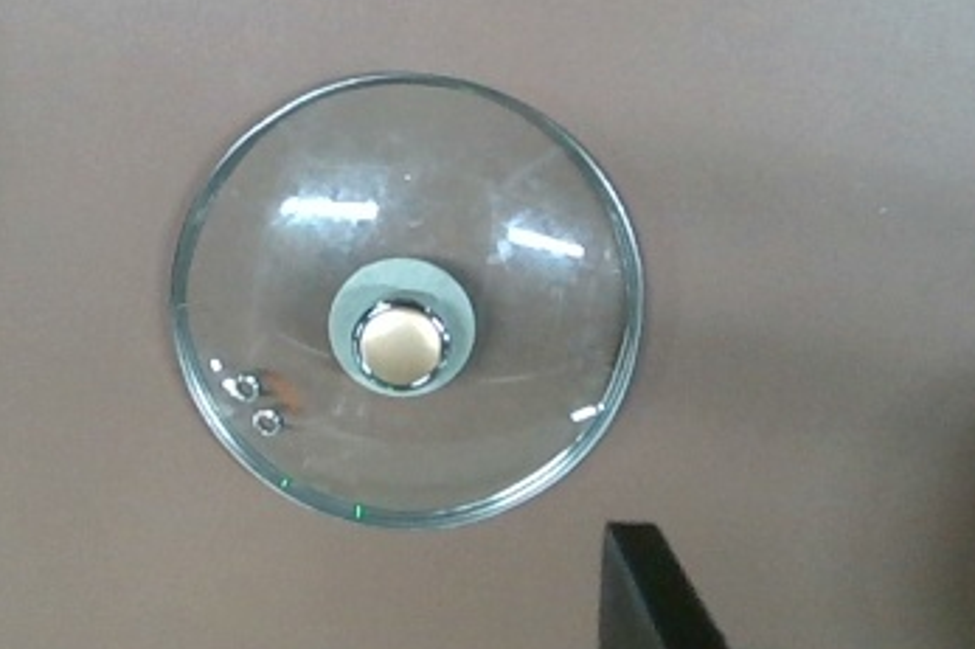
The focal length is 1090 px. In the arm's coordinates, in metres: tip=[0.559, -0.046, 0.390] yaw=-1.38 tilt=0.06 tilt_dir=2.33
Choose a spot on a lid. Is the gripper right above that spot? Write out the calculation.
Lid: pixel (408, 262)
Going straight down, the gripper lands at: (374, 196)
Error right in the image ≈ 0.018 m
Error up in the image ≈ -0.029 m
Image right, in the arm's axes = (cos(yaw), sin(yaw)) = (cos(-1.38), sin(-1.38)) = (0.190, -0.982)
Image up, in the arm's axes = (-sin(yaw), cos(yaw)) = (0.982, 0.190)
Move = error right * image right + error up * image up = 0.018 * (0.190, -0.982) + (-0.029) * (0.982, 0.190) = (-0.025, -0.023) m
Target = tip + move = (0.559, -0.046) + (-0.025, -0.023) = (0.534, -0.069) m
Length of the move = sqrt((-0.025)^2 + (-0.023)^2) = 0.034 m
Lined up (within 0.02 m)? 0.034 >= 0.02, so no
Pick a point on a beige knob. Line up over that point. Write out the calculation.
Beige knob: pixel (403, 341)
Going straight down, the gripper lands at: (374, 196)
Error right in the image ≈ 0.014 m
Error up in the image ≈ -0.059 m
Image right, in the arm's axes = (cos(yaw), sin(yaw)) = (cos(-1.38), sin(-1.38)) = (0.190, -0.982)
Image up, in the arm's axes = (-sin(yaw), cos(yaw)) = (0.982, 0.190)
Move = error right * image right + error up * image up = 0.014 * (0.190, -0.982) + (-0.059) * (0.982, 0.190) = (-0.055, -0.025) m
Target = tip + move = (0.559, -0.046) + (-0.055, -0.025) = (0.504, -0.071) m
Length of the move = sqrt((-0.055)^2 + (-0.025)^2) = 0.060 m
Lined up before moving (within 0.02 m)? 0.060 >= 0.02, so no
